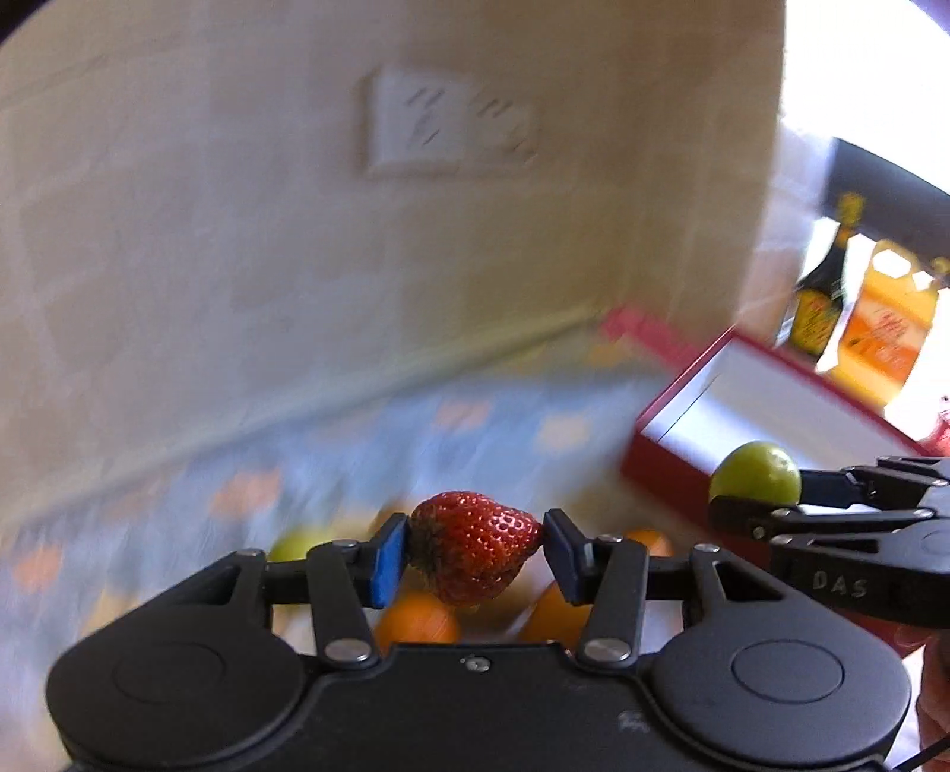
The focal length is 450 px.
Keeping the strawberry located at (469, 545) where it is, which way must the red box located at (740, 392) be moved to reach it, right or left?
Left.
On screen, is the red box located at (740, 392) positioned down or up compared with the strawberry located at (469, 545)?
Up.
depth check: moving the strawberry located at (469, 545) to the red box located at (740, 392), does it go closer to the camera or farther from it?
Farther.
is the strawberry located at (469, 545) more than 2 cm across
Yep.
